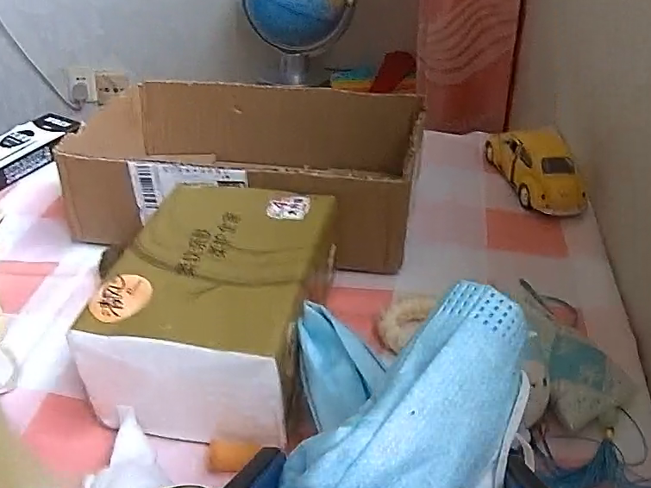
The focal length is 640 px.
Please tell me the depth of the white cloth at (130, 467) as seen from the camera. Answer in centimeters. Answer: 26.1 centimeters
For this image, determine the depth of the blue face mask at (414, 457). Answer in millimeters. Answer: 124 millimeters
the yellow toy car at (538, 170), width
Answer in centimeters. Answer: 5.3 centimeters
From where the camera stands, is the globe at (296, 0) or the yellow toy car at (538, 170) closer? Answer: The yellow toy car
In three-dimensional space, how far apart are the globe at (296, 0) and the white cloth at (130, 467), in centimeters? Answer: 101.9 centimeters
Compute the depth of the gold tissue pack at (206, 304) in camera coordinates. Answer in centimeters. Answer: 26.2 centimeters
